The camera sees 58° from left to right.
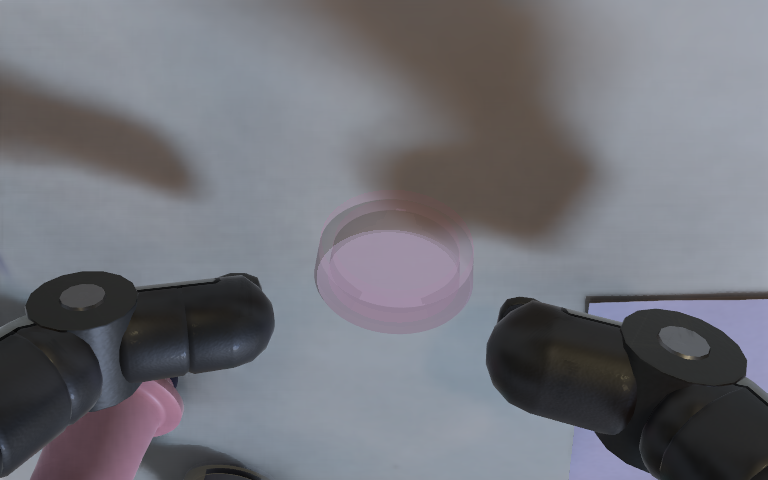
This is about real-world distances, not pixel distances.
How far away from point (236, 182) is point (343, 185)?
0.02 metres

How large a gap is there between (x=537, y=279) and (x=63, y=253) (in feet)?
0.33

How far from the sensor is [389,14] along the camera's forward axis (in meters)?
0.10

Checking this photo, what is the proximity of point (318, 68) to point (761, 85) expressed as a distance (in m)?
0.07

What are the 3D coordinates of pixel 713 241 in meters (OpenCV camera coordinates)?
(0.062, 0.000, 0.131)

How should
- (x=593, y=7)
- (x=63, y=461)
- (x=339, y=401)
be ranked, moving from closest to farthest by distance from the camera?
(x=593, y=7)
(x=63, y=461)
(x=339, y=401)

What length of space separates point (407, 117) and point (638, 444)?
6.5 centimetres

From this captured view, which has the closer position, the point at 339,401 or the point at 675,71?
the point at 675,71

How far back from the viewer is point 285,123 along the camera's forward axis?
120 mm

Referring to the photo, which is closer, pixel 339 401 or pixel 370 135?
pixel 370 135

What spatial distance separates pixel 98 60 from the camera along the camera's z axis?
0.12 meters

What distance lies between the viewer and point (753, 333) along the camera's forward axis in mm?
147

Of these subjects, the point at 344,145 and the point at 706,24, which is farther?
the point at 344,145

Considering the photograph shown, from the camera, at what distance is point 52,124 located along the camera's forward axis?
12.5cm

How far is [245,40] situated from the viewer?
0.361ft

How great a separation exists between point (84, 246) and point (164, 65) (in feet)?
0.17

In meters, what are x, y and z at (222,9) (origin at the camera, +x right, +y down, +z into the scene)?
(-0.025, -0.036, 0.107)

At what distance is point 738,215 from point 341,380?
3.82 inches

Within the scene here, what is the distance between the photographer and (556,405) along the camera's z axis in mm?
111

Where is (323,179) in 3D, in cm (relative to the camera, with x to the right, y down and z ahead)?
(-1.1, -1.1, 12.8)

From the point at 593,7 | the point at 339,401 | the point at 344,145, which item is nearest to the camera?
the point at 593,7

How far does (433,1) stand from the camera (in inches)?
4.06

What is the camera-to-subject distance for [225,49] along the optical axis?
0.11m
